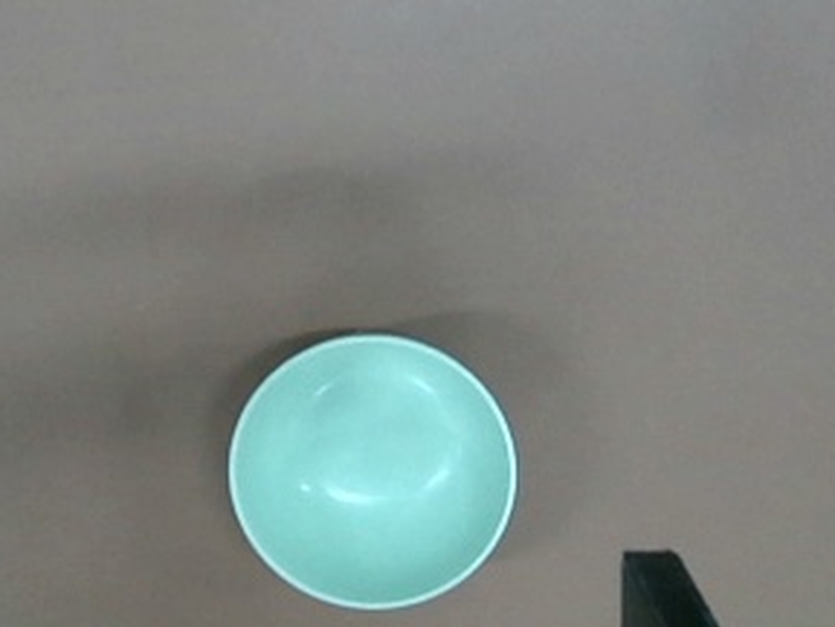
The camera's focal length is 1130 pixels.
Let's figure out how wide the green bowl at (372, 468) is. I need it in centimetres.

roughly 13.7 cm

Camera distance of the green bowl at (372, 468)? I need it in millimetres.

roughly 567 mm

